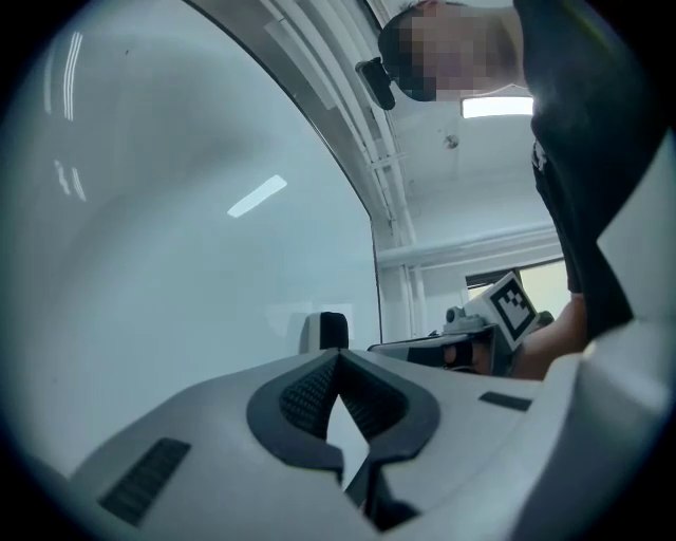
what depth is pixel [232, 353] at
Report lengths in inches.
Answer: 4
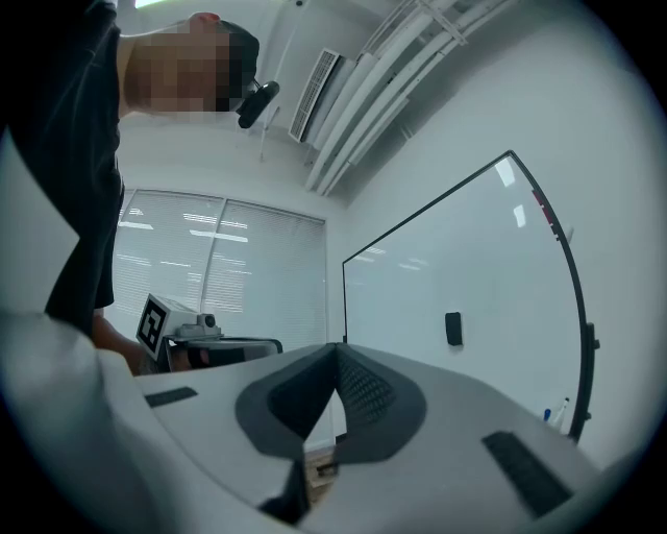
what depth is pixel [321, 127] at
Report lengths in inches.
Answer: 46
